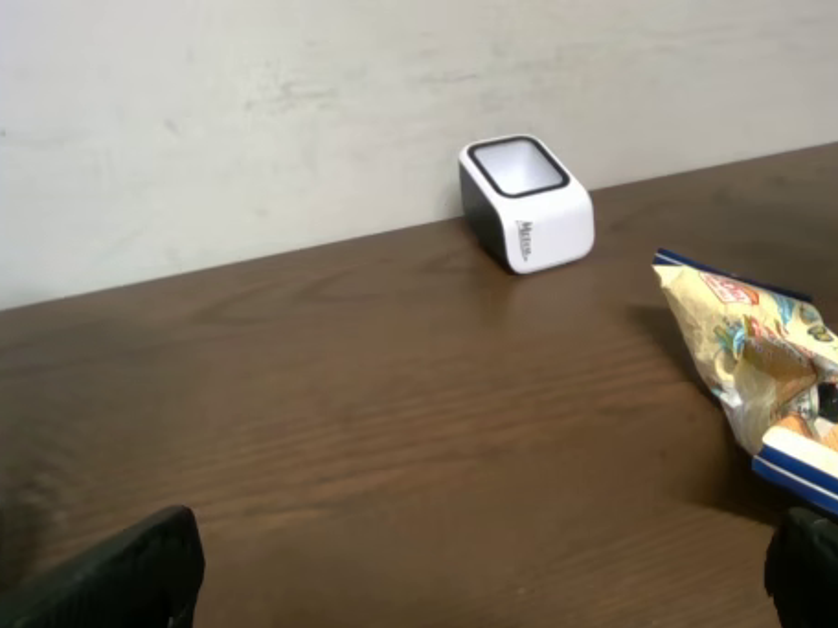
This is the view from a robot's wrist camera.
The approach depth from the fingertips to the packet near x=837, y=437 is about 147 millimetres.
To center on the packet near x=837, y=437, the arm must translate right.
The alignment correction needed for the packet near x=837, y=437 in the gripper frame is 160 millimetres right and 87 millimetres down.
